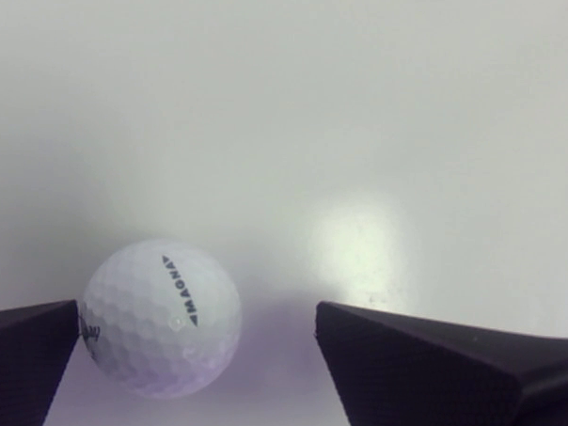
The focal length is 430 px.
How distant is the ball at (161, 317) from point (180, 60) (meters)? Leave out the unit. 0.089
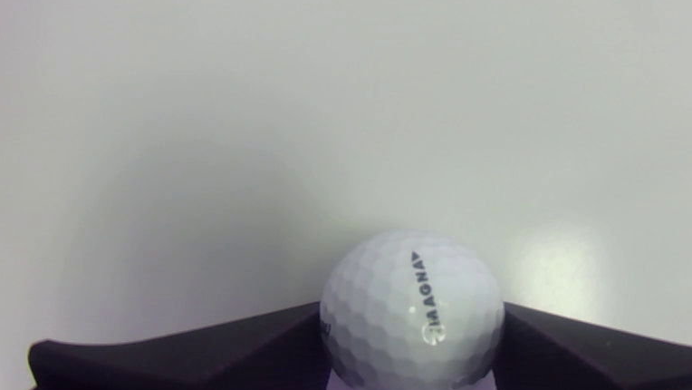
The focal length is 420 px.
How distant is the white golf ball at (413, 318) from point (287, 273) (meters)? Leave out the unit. 0.042
